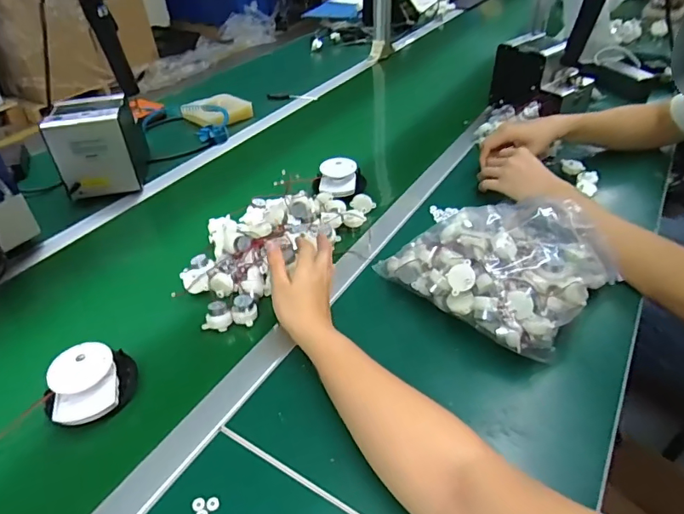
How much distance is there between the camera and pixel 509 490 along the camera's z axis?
0.352 metres

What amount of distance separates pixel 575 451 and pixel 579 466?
17 millimetres

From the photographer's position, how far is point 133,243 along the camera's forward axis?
2.854 ft

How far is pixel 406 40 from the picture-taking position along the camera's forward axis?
1601 mm

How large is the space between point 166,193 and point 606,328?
2.522 ft

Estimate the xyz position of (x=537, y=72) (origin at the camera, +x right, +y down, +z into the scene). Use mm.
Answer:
(393, -371, 956)

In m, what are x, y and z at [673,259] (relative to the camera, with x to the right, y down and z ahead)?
(0.439, 0.003, 0.630)

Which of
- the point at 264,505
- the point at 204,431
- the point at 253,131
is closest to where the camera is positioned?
the point at 264,505

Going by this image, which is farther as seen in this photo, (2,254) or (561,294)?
(2,254)

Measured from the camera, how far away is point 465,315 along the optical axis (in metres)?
0.559

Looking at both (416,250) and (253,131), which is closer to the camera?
(416,250)

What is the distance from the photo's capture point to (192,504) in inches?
17.15

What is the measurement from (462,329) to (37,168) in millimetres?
908

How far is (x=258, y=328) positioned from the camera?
63.9cm

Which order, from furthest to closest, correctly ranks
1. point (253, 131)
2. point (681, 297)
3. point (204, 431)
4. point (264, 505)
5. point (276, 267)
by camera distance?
1. point (253, 131)
2. point (681, 297)
3. point (276, 267)
4. point (204, 431)
5. point (264, 505)

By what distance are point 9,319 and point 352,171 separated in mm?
576

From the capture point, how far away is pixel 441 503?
0.374 metres

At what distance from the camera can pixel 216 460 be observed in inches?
18.46

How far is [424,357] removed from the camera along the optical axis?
594mm

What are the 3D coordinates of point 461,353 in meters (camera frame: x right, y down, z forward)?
(0.144, 0.117, 0.574)

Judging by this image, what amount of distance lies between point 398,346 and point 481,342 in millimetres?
105

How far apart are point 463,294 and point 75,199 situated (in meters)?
0.703

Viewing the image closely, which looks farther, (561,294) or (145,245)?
(145,245)
